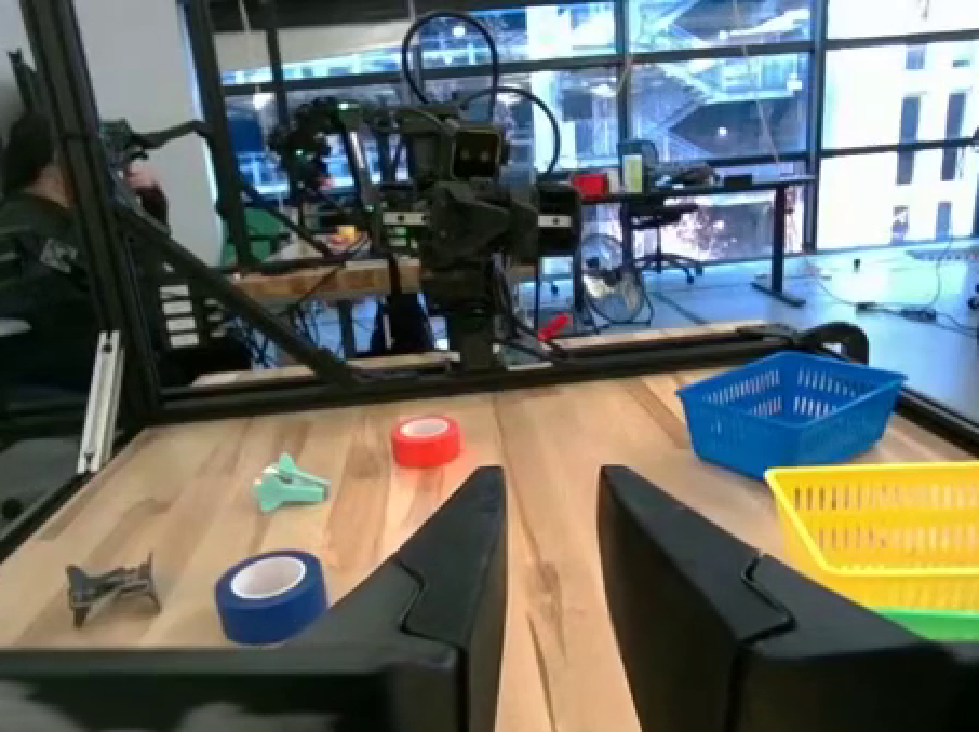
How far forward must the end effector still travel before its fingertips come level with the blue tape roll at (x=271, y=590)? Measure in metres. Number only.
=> 0.245
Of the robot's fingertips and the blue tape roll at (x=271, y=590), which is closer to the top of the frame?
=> the robot's fingertips
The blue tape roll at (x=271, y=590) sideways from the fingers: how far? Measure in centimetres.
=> left by 14.4
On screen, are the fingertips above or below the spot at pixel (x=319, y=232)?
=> below
